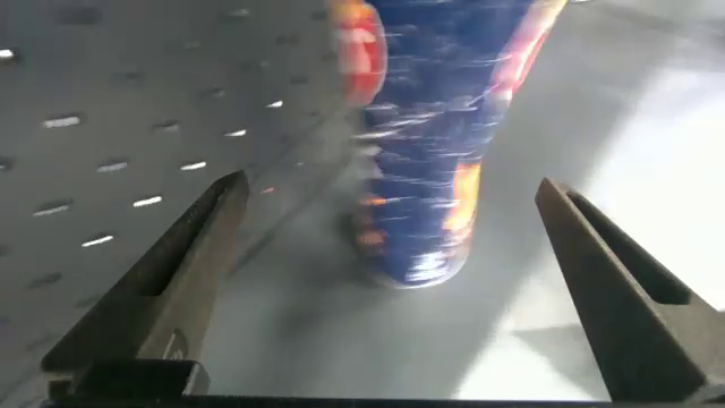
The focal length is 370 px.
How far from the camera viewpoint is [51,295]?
0.502ft

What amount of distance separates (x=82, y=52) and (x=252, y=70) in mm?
68

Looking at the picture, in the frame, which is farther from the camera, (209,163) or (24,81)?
(209,163)

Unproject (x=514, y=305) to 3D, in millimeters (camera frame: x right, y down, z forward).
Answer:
(92, 58, 222)

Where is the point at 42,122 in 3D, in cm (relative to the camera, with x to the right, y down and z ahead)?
(-10.4, -2.8, 11.9)

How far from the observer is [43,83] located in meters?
0.115

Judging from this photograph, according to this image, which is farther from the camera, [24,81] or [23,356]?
[23,356]

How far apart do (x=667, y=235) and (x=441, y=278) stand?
0.159 metres

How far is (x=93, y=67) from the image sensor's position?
0.123 metres

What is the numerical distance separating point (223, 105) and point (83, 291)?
0.343ft

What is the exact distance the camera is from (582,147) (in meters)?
0.290

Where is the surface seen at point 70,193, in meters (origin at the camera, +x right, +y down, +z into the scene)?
(-0.109, -0.006, 0.138)

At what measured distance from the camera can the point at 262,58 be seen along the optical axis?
0.173 meters

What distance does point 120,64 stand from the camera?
0.424 feet

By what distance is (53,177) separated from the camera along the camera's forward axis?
5.13 inches

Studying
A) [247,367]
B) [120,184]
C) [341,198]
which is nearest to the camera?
[120,184]

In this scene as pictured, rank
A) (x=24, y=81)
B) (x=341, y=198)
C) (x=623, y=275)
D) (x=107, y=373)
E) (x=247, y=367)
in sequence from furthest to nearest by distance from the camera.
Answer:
(x=341, y=198)
(x=247, y=367)
(x=24, y=81)
(x=623, y=275)
(x=107, y=373)

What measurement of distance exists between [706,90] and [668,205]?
0.473 feet

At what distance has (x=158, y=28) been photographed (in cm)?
13.3

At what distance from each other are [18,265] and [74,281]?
0.078ft

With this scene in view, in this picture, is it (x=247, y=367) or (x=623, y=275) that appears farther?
(x=247, y=367)

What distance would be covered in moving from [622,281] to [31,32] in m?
0.173

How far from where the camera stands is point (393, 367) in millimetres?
204
